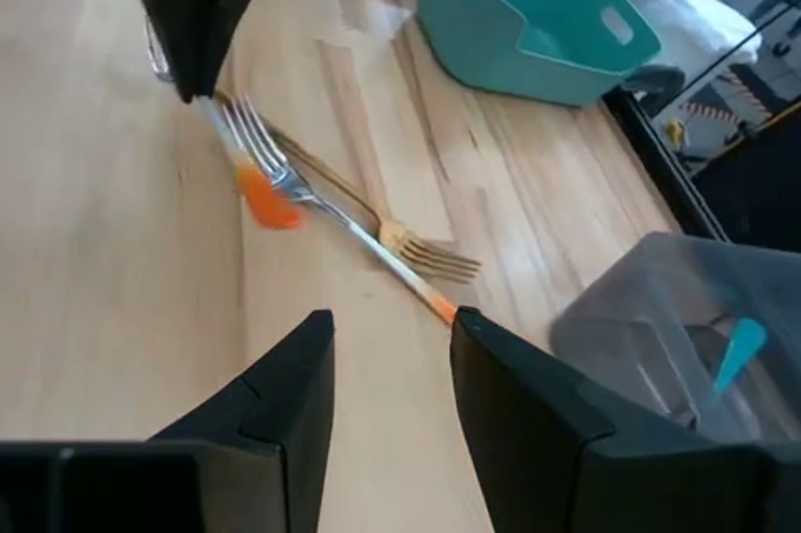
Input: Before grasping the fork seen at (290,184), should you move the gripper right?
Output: no
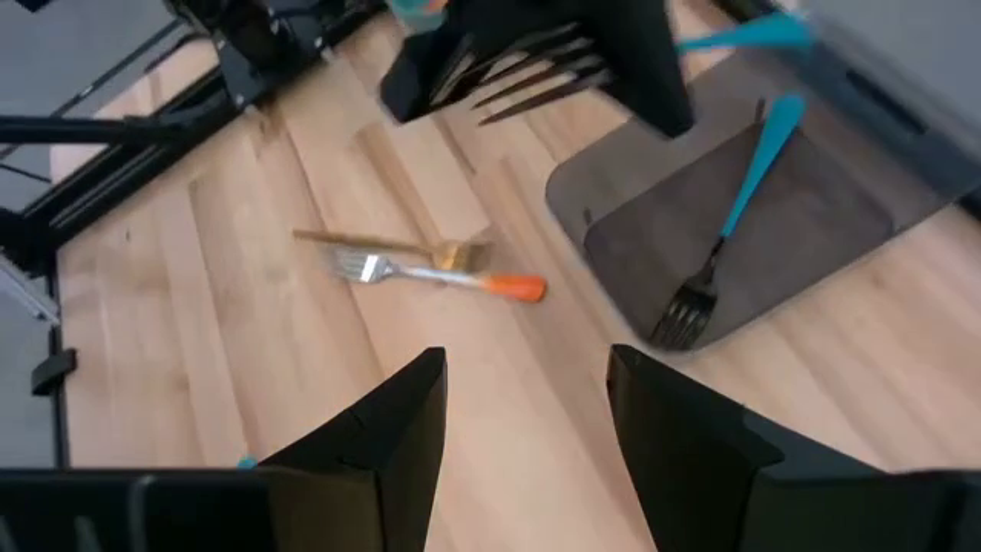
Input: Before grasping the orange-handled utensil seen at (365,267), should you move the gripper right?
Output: no
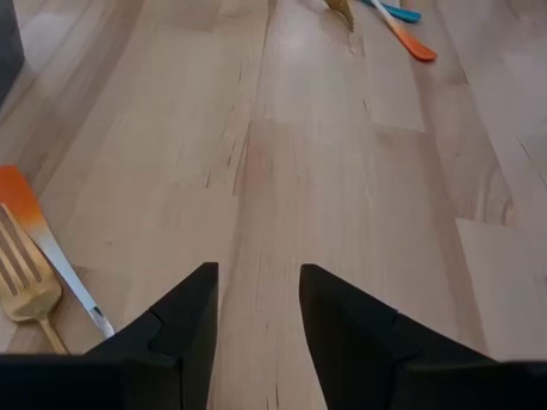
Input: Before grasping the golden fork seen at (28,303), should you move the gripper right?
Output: no
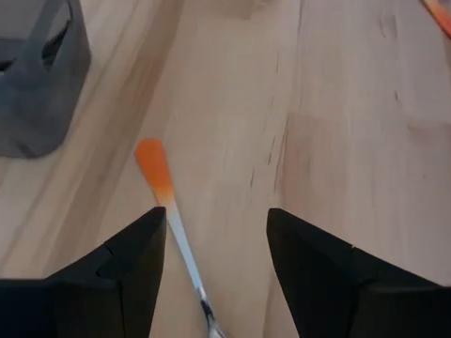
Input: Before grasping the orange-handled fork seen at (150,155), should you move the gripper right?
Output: no
